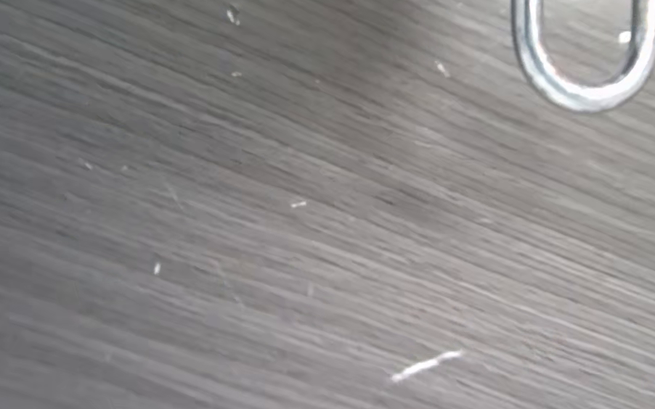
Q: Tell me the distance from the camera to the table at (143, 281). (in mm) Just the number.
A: 162
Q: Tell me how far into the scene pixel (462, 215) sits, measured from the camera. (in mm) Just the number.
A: 148
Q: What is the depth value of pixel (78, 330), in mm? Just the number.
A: 167
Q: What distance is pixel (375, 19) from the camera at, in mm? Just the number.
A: 141
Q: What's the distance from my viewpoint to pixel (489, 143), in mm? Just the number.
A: 143
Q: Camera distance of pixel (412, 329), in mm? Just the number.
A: 155
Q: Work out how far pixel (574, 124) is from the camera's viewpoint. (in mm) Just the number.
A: 139
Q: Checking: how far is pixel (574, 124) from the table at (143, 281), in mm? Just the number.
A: 136
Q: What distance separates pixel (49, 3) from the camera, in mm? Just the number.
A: 152
